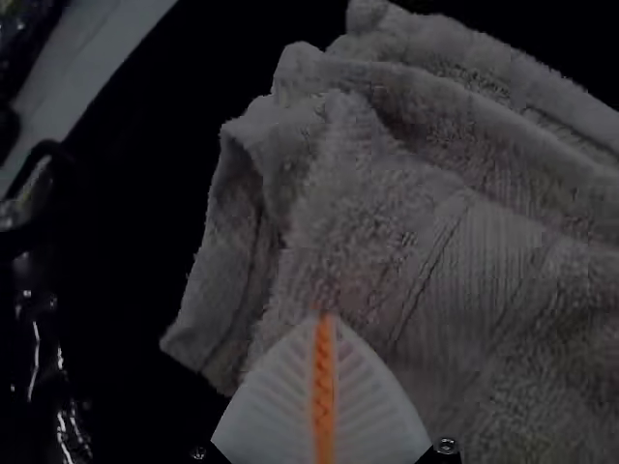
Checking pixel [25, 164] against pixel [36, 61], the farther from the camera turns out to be pixel [36, 61].
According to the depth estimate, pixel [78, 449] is 7.8 inches from the camera.
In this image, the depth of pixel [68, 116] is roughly 17.5 inches.
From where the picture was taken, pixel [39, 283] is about 9.8 inches away.
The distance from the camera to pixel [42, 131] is 19.3 inches.
